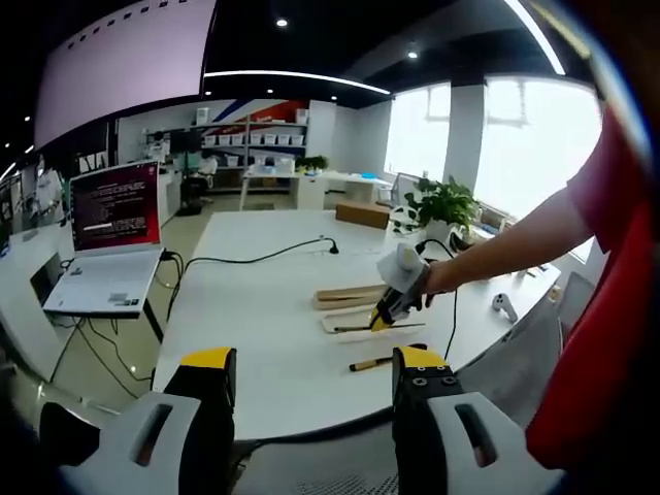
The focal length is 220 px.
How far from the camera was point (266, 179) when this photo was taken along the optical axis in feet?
16.284

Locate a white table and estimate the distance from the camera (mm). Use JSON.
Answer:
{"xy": [258, 309], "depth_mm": 507}

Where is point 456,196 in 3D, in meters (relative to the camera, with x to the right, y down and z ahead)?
(0.710, -0.291, 0.987)

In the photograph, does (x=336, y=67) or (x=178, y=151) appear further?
(x=336, y=67)

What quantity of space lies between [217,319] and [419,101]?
4.619 metres

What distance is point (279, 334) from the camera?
444 millimetres

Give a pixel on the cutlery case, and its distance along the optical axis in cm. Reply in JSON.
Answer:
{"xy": [361, 315], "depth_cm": 52.9}

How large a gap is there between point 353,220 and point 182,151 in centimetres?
371.8

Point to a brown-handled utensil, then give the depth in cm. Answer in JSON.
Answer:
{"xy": [369, 363], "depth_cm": 38.8}

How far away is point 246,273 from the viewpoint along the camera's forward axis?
0.646m

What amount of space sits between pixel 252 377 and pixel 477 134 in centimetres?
341.4

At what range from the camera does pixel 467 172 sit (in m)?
2.420

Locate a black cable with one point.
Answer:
(252,261)

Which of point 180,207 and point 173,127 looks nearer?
point 180,207

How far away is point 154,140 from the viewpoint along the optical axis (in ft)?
11.021

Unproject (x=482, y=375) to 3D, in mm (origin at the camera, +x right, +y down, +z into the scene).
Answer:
(365, 287, 340)

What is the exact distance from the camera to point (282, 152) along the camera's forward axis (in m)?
5.101

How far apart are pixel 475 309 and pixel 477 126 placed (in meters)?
2.951

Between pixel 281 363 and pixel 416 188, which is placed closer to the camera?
pixel 281 363

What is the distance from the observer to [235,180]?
199.86 inches

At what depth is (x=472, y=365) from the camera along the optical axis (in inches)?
14.62

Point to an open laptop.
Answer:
(108,241)
